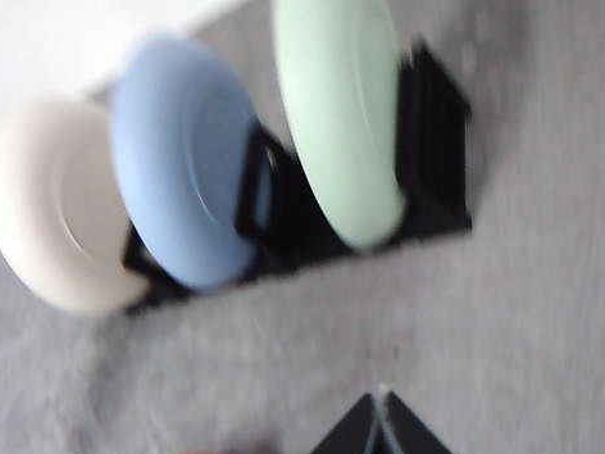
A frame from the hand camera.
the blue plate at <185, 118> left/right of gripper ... left
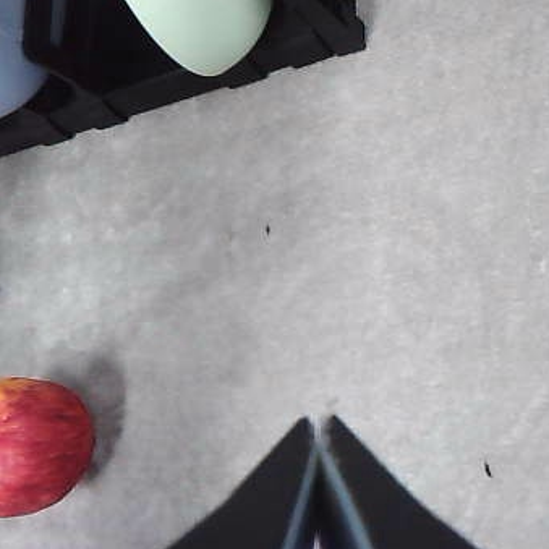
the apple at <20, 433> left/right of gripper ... left
